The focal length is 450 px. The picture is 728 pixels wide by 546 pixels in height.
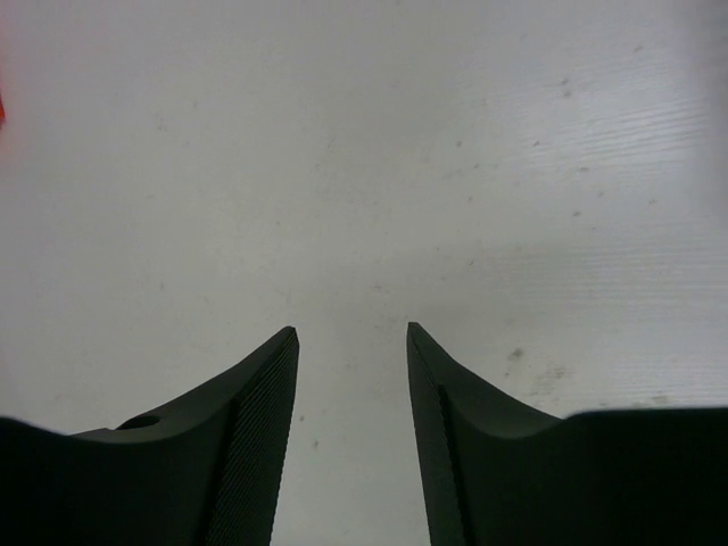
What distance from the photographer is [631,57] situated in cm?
28.0

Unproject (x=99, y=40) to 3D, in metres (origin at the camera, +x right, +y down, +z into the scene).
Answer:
(-0.250, -0.222, 0.415)

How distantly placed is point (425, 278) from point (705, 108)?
20.7cm

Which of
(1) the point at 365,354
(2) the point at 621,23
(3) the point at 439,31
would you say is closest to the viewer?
(2) the point at 621,23

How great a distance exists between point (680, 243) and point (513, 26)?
181 mm

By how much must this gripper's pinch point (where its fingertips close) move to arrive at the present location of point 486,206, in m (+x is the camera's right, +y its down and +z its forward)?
(0.092, -0.070, 0.175)

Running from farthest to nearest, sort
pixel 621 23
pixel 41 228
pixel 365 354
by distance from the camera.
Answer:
pixel 41 228
pixel 365 354
pixel 621 23

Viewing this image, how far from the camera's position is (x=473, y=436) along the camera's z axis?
0.211 feet

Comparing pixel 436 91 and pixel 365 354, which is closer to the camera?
pixel 436 91

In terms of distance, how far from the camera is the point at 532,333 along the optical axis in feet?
1.074

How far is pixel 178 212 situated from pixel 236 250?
0.233 ft

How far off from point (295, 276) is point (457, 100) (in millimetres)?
191

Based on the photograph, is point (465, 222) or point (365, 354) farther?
point (365, 354)

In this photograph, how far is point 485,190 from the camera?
322mm

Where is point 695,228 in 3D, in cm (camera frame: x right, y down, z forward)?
(21.1, -3.1, 28.3)

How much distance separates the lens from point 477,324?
340mm

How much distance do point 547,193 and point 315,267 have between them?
0.618 feet

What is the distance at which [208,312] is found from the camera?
423 millimetres

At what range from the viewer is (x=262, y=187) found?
382mm

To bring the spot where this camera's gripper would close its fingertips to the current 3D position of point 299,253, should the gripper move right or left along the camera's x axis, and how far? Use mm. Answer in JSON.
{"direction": "left", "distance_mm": 51}

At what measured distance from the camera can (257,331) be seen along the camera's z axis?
0.407 m

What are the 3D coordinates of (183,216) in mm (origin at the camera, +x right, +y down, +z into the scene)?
(-169, -56, 415)

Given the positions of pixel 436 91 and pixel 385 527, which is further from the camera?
pixel 385 527

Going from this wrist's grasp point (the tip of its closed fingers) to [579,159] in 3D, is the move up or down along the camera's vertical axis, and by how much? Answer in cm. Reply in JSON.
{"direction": "up", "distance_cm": 9.8}

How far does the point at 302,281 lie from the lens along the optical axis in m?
0.384

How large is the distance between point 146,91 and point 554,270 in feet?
1.262

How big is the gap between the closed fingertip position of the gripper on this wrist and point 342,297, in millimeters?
225
